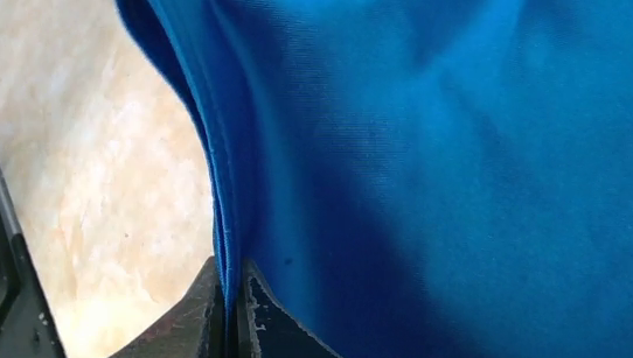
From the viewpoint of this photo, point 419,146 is 16.0 centimeters away.
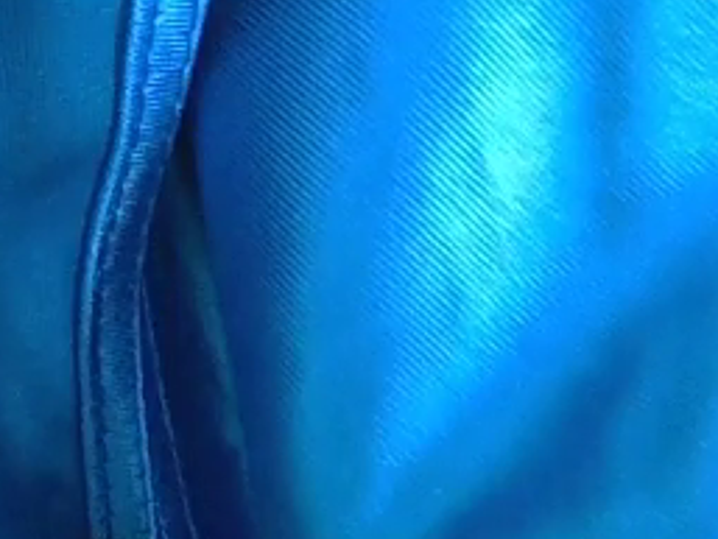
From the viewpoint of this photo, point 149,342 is 12.3 centimeters away.
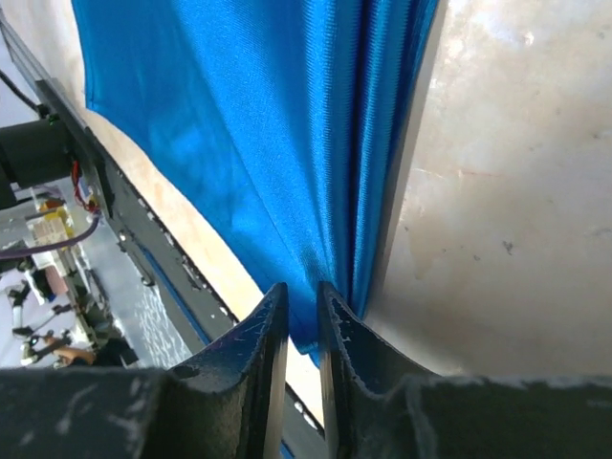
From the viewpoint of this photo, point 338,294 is 12.7 centimeters away.
